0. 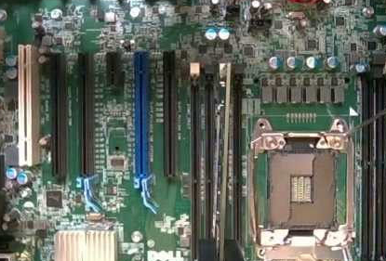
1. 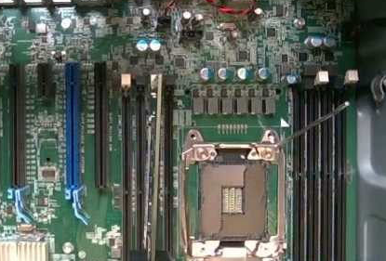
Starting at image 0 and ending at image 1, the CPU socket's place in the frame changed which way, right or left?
Left
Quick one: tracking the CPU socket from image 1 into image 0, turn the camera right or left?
Right
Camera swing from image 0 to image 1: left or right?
Right
